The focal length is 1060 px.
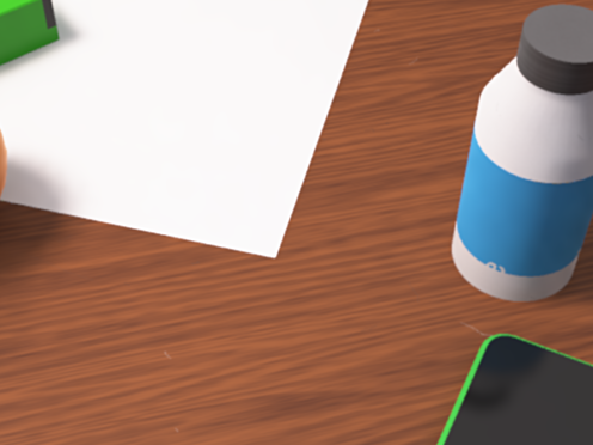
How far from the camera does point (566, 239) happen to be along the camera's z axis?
0.380 m

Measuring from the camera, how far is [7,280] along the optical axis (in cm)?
40.6

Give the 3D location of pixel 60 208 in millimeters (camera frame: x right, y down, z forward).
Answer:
(-96, -6, 431)

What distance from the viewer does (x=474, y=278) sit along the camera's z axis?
405 millimetres

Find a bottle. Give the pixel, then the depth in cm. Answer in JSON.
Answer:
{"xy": [538, 157], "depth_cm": 34.8}

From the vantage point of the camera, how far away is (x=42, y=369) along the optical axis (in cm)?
37.8

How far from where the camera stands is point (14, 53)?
1.611 ft

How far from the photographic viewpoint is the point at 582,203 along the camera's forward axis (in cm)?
36.8

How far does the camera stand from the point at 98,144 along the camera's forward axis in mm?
457

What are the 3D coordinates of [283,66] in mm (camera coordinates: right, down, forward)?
(-6, -73, 494)

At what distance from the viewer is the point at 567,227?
0.374m

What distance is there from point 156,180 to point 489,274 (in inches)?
5.67
